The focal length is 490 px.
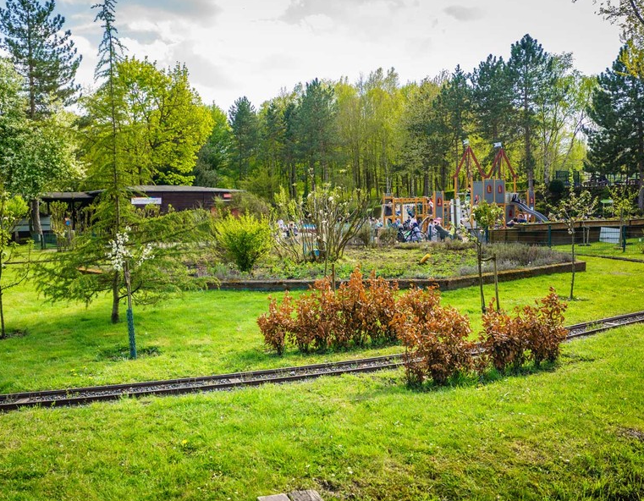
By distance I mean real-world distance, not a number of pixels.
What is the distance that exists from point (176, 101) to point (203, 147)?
51.7ft

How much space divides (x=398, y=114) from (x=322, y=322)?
44873mm

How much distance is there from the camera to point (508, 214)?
3450 centimetres

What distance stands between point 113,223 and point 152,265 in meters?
1.29

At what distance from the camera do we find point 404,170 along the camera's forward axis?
47.2m

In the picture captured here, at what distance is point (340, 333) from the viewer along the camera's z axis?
915 centimetres

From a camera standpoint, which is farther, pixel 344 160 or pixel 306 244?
pixel 344 160

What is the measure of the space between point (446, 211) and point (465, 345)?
26761 millimetres

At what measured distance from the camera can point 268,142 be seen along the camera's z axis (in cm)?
5408

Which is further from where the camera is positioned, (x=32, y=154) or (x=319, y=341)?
(x=32, y=154)

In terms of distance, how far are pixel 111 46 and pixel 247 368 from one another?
24.1 feet

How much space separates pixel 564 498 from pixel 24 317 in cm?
1238

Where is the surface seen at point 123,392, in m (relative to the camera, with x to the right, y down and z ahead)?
(-2.79, 2.00, 6.73)

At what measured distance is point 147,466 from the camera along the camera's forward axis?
4.34 m

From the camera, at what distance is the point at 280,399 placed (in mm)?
6064

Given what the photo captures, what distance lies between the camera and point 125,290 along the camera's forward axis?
35.6ft

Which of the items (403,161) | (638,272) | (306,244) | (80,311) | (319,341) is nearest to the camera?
(319,341)

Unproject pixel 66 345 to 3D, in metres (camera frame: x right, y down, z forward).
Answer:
(-5.15, 1.91, 9.50)

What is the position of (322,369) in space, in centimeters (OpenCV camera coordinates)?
(0, 191, 792)

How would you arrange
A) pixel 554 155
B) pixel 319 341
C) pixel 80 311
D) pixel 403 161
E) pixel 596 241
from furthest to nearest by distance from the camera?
pixel 554 155, pixel 403 161, pixel 596 241, pixel 80 311, pixel 319 341

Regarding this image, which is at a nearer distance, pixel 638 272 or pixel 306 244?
pixel 638 272

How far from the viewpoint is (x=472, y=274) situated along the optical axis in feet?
51.6

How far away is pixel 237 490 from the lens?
3994mm
